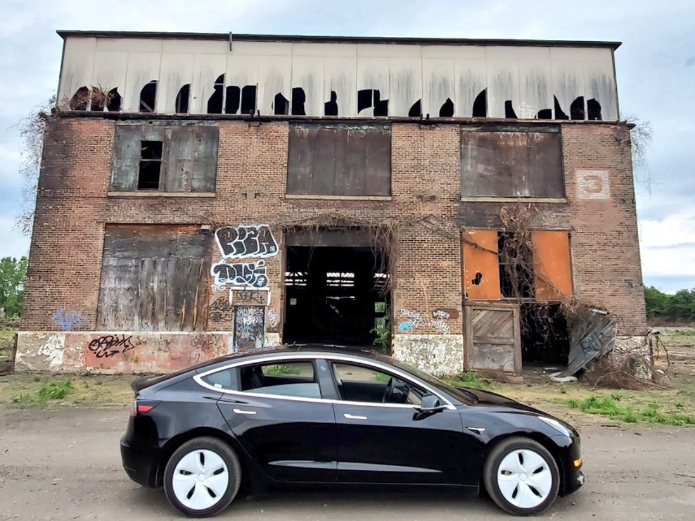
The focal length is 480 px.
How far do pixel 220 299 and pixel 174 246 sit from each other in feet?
6.88

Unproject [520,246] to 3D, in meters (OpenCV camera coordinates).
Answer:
(4.99, -0.40, 13.64)

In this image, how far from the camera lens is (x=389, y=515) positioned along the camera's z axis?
165 inches

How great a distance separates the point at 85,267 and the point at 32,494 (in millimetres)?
10255

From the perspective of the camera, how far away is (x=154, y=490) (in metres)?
4.83

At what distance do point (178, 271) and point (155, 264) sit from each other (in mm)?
704

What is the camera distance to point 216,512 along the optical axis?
13.7 ft

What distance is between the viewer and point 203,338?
13.4 metres

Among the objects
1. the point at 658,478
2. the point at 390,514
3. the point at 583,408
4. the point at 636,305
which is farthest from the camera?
the point at 636,305

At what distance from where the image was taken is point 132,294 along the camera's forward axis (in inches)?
544

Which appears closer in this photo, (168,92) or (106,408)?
(106,408)

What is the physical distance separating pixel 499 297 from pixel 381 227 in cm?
392

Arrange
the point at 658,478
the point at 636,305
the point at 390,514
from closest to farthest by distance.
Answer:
the point at 390,514
the point at 658,478
the point at 636,305

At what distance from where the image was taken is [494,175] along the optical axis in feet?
46.4

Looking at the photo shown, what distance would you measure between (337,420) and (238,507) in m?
1.20

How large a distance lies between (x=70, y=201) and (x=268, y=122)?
6100 mm

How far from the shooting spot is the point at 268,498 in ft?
15.1

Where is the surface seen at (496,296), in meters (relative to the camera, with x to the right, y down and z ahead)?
(4.26, 1.04, 13.57)

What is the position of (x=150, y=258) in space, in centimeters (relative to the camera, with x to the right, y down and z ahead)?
(-560, -7, 1400)

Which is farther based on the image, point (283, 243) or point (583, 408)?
point (283, 243)

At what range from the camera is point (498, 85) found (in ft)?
47.8

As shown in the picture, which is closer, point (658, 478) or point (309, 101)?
point (658, 478)

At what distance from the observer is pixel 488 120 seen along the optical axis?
14.2m
